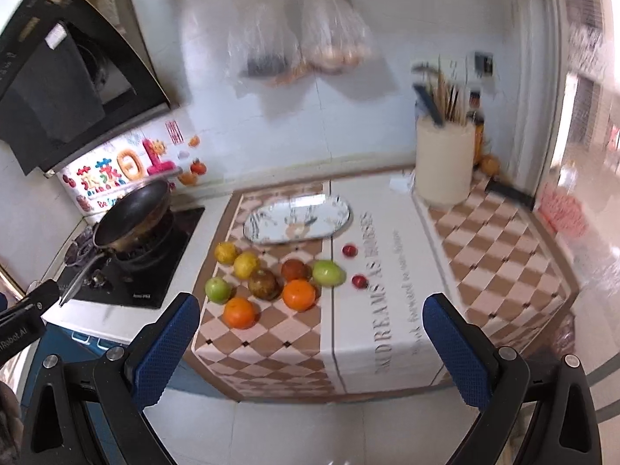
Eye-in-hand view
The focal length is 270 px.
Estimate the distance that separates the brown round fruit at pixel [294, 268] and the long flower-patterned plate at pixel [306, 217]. Somewhere around 0.203 meters.
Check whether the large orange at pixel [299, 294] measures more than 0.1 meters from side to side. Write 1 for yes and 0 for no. 0
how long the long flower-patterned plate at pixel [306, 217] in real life About 0.281 meters, I think.
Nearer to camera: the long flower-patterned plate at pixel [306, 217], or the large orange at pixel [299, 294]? The nearer one is the large orange.
